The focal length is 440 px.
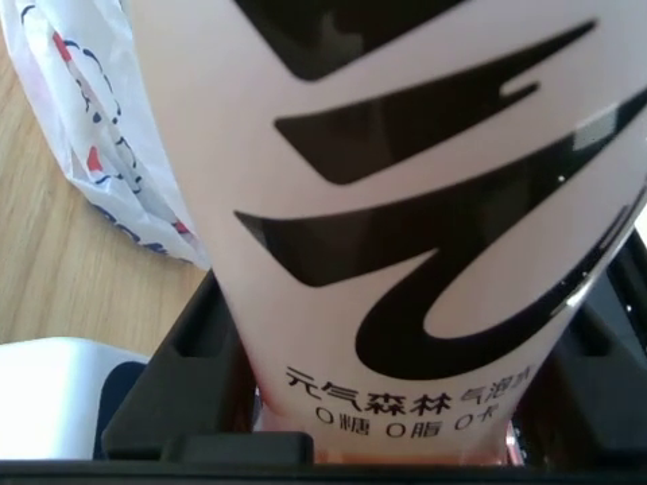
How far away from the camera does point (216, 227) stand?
0.06 m

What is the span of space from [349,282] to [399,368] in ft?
0.06

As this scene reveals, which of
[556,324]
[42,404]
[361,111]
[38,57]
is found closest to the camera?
[361,111]

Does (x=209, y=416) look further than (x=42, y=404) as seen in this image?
No

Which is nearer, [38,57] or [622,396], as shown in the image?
[622,396]

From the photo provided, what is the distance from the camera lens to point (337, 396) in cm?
7.1

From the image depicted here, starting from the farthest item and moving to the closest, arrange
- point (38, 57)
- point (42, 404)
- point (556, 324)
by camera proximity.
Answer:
point (38, 57) → point (42, 404) → point (556, 324)

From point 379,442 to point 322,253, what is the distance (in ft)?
0.14

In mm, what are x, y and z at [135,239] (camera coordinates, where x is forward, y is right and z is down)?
(226, -95, -2)

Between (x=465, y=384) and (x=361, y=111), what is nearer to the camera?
(x=361, y=111)

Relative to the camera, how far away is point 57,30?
0.565 feet

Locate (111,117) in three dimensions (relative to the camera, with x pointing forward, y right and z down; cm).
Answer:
(19.6, -9.3, -5.5)

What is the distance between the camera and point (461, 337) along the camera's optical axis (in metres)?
0.06

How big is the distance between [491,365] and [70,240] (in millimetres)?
184

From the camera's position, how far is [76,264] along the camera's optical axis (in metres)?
0.19

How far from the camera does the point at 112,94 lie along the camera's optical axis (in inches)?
7.72

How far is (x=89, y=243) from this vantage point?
0.659ft

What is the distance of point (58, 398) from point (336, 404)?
6.9 centimetres

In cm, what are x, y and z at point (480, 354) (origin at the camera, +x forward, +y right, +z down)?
(6.2, 2.3, 1.6)

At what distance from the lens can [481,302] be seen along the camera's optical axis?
0.06 metres

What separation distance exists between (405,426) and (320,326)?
0.03 m

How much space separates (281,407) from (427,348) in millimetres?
36

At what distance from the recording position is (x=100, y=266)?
0.666 feet
